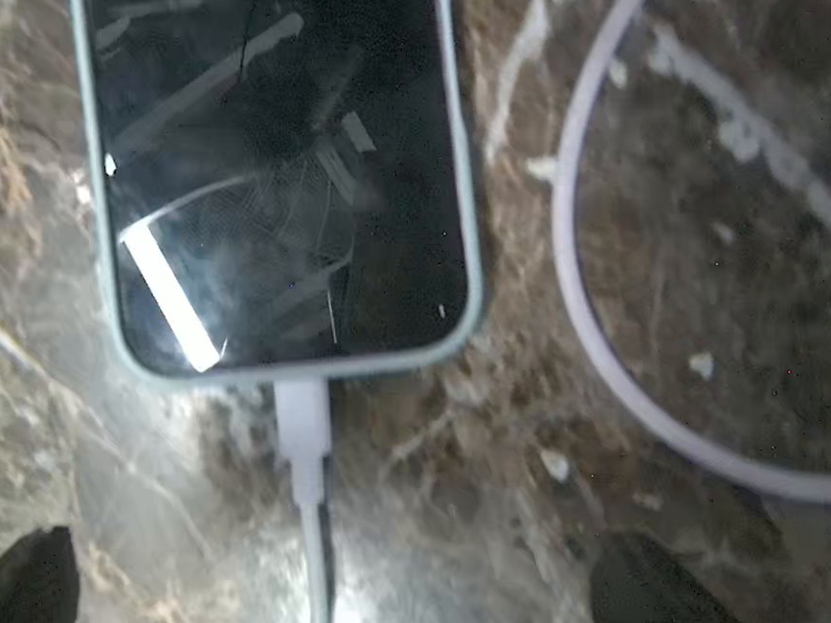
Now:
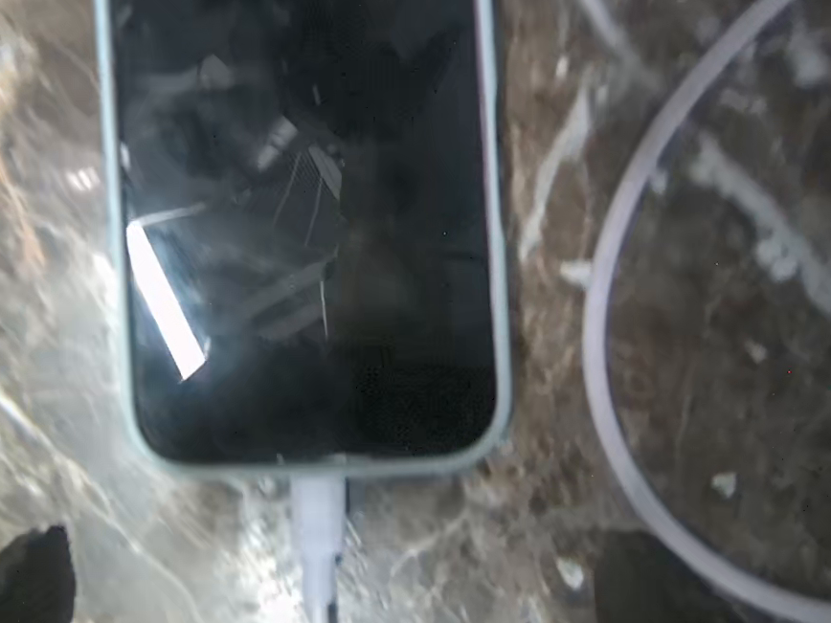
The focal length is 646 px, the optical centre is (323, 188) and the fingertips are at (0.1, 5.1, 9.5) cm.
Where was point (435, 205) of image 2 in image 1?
[400, 113]
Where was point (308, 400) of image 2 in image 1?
[287, 308]
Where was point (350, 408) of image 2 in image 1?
[328, 314]
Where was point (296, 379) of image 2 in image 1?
[274, 286]
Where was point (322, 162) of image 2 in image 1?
[288, 76]
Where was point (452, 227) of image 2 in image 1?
[418, 134]
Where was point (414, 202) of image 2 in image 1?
[379, 111]
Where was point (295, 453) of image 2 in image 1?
[277, 359]
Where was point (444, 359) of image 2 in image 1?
[418, 263]
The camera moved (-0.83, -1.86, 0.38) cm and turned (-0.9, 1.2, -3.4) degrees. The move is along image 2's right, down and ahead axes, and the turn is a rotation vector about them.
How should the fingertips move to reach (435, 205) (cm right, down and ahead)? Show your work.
In image 1: (400, 113)
Lens distortion: small
With the camera's turn undone = (400, 113) rotated by (0.9, -1.2, 3.4) degrees = (391, 107)
Parallax in y = 107 - 205 = -98 px
Pixels from centre = 107 - 188 = -81 px
Depth = (focal length * move down - pixels from centre * move ahead) / parallax = (646 * (-1.86) - (-81) * 0.38) / (-98) = (-1201.56 - (-30.78)) / (-98) = -1170.78 / (-98) = 11.9 cm
Right of the camera = (x - centre x) * depth / focal length = (435 - 323) * 11.9 / 646 = 2.1 cm
Down from the camera = (y - centre y) * depth / focal length = (205 - 188) * 11.9 / 646 = 0.3 cm
From the fingertips = (right, down, depth) - fingertips = (2.1, 0.3, 11.9) - (0.1, 5.1, 9.5) = (2.0, -4.8, 2.4) cm
Between the fingers? no
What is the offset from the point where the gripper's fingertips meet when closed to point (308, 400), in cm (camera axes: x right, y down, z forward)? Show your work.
In image 1: (287, 308)
Lens distortion: small
With the camera's turn undone = (287, 308) rotated by (0.9, -1.2, 3.4) degrees = (267, 295)
Parallax in y = 295 - 400 = -105 px
Pixels from centre = 295 - 188 = 107 px
Depth = (focal length * move down - pixels from centre * move ahead) / parallax = (646 * (-1.86) - 107 * 0.38) / (-105) = (-1201.56 - 40.66) / (-105) = -1242.22 / (-105) = 11.8 cm
Right of the camera: about -0.3 cm
Down from the camera: about 3.6 cm
From the fingertips = (right, down, depth) - fingertips = (-0.3, 3.6, 11.8) - (0.1, 5.1, 9.5) = (-0.4, -1.5, 2.3) cm
Between the fingers? no
